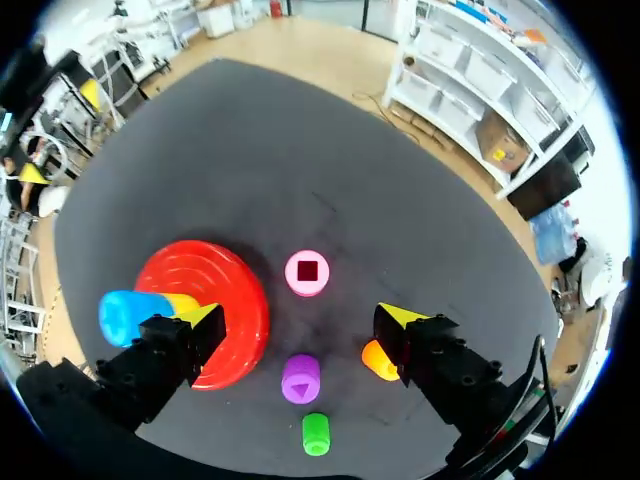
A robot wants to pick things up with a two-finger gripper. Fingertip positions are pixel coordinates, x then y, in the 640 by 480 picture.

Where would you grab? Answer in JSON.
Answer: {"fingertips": [[273, 371], [329, 377]]}

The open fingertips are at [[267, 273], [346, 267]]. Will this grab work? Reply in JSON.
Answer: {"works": true}

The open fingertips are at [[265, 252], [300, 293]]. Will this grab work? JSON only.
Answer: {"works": false, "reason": "finger_hits_object"}

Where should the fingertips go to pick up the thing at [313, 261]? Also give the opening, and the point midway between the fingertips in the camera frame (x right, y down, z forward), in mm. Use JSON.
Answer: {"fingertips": [[278, 279], [336, 272]], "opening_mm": 56, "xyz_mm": [0, 40, 197]}

